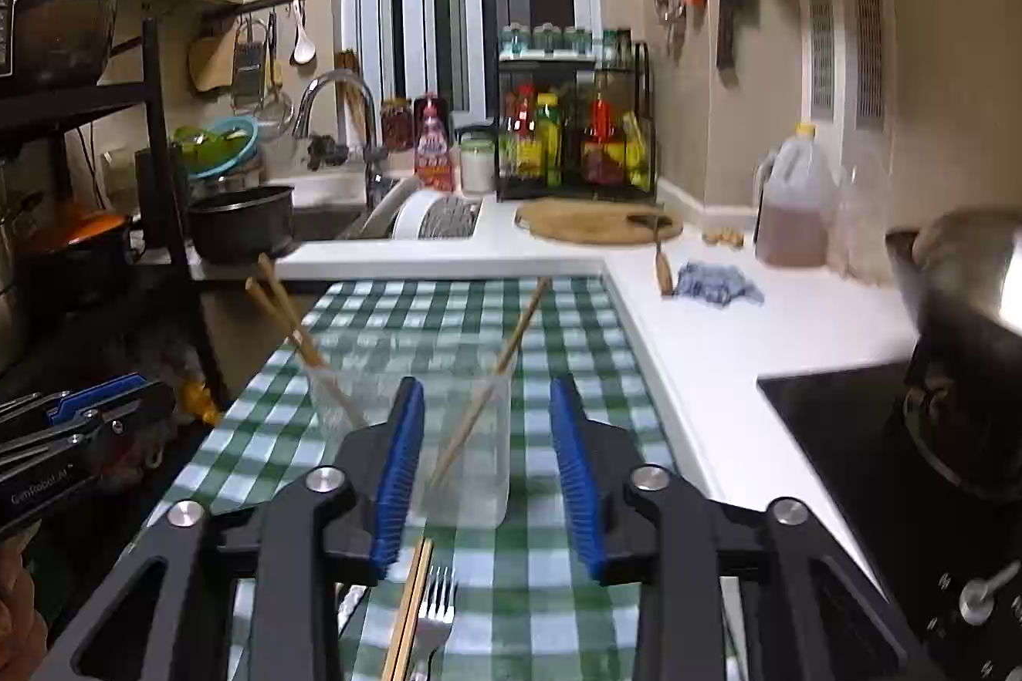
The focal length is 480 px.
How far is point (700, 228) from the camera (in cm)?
87.5
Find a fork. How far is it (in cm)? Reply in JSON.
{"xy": [437, 611], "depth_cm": 27.2}
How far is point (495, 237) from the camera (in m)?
0.91
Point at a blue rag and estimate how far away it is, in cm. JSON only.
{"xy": [715, 284], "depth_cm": 60.0}
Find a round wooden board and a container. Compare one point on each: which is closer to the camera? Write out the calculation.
Round wooden board: pixel (578, 221), depth ≈ 92.4 cm
Container: pixel (793, 187), depth ≈ 66.6 cm
Compare the depths: 66.6 < 92.4
Answer: container
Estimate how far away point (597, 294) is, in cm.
76.6
